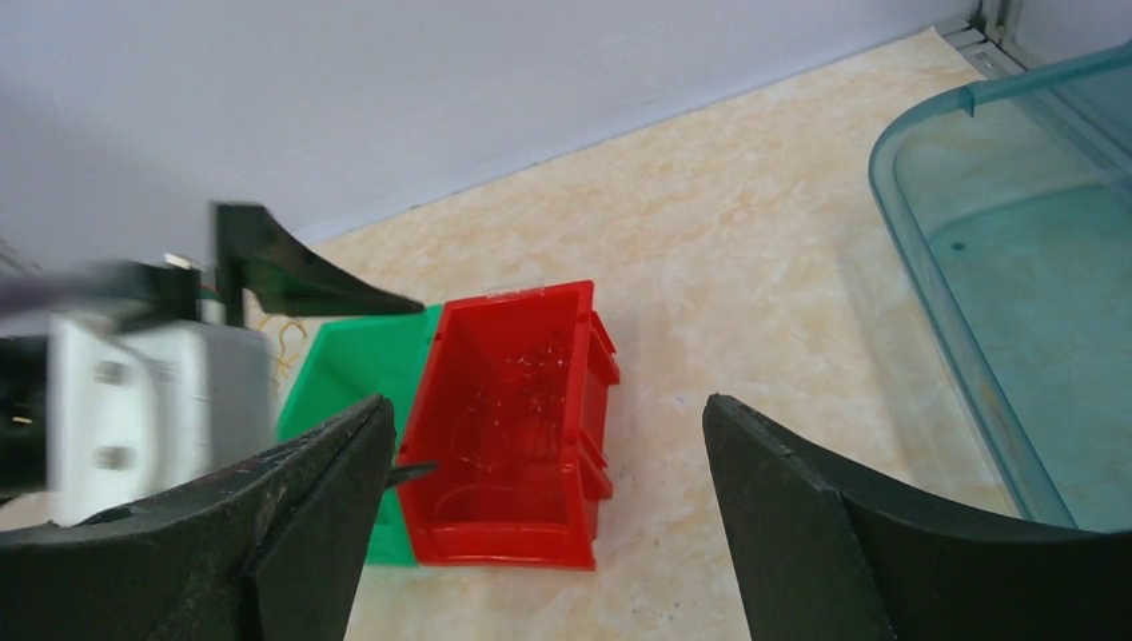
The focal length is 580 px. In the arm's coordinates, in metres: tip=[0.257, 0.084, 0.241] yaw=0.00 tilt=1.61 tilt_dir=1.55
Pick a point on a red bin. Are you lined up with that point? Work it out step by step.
Red bin: at (521, 367)
Spot straight below the gripper: (713, 636)
Error right in the image ≈ -0.115 m
Error up in the image ≈ 0.201 m
Image right, in the arm's axes = (cos(yaw), sin(yaw)) = (cos(0.00), sin(0.00)) = (1.000, 0.000)
Image up, in the arm's axes = (-sin(yaw), cos(yaw)) = (0.000, 1.000)
Move = error right × image right + error up × image up = -0.115 × (1.000, 0.000) + 0.201 × (0.000, 1.000) = (-0.115, 0.201) m
Target = tip + move = (0.257, 0.084) + (-0.115, 0.201) = (0.142, 0.285) m
Distance to move = √((-0.115)² + 0.201²) = 0.232 m
Lined up (within 0.02 m)? 0.232 ≥ 0.02, so no
